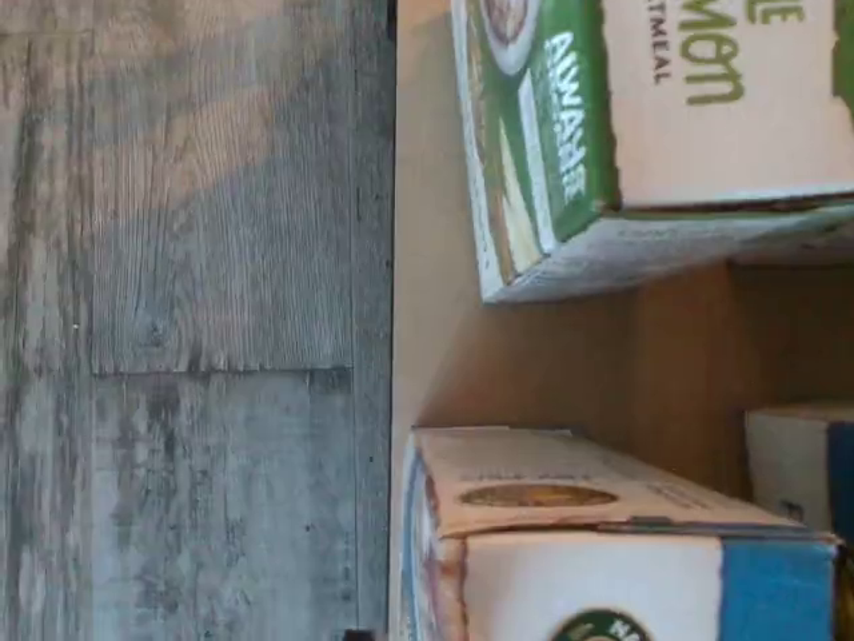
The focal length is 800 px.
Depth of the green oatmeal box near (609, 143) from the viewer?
13.3 cm
